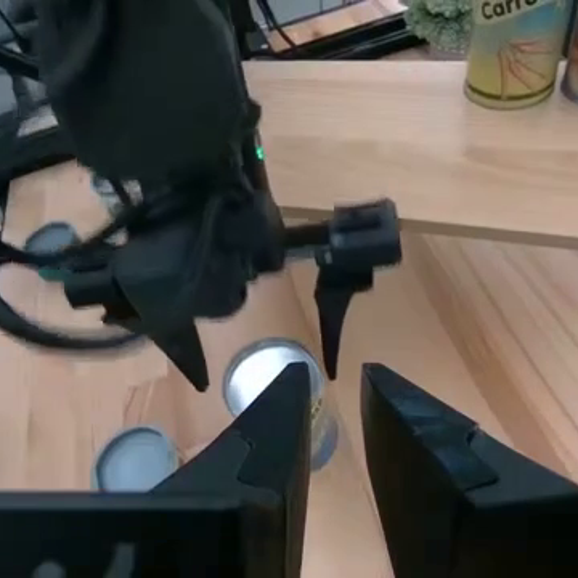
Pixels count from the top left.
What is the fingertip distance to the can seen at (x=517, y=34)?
336 mm in a straight line.
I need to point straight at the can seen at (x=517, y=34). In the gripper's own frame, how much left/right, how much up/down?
It's 141 mm to the right and 96 mm up.
